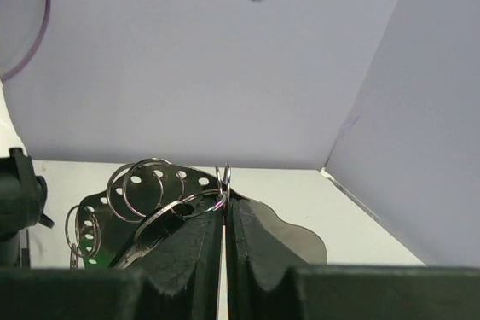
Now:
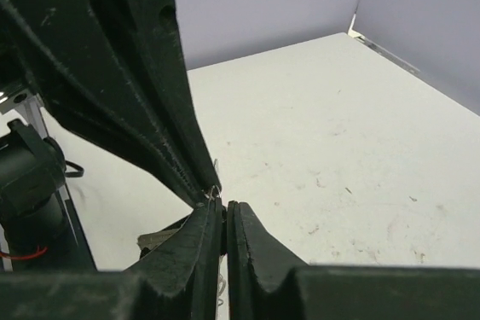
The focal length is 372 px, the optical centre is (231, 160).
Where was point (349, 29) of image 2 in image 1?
[322, 170]
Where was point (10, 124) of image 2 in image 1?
[12, 150]
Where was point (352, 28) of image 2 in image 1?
[324, 170]
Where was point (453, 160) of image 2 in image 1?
hidden
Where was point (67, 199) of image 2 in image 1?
[25, 248]
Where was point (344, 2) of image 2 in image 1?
[321, 146]
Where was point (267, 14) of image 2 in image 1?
[254, 137]
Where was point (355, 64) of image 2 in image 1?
[324, 198]
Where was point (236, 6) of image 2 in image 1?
[230, 123]
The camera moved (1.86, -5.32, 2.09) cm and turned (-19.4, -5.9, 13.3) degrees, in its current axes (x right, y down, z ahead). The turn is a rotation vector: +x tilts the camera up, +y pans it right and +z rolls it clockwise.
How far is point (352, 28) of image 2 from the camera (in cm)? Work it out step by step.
Same point in image 1: (324, 170)
Lens distortion: small
Without the rotation = (324, 170) rotated by (19.4, 5.9, -13.3) degrees = (357, 10)
Shift in y = 10 − 28 = -18 px
Pixels from centre = 10 − 160 = -150 px
Depth = (focal length × move down − pixels from centre × move ahead) ÷ shift = (372 × (-5.32) − (-150) × 2.09) ÷ (-18) = (-1979.04 − (-313.5)) ÷ (-18) = -1665.54 ÷ (-18) = 92.5 cm
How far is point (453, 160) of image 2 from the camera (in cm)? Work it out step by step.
Same point in image 1: hidden, so can't triangulate
Depth by eye ≈ 58.9 cm
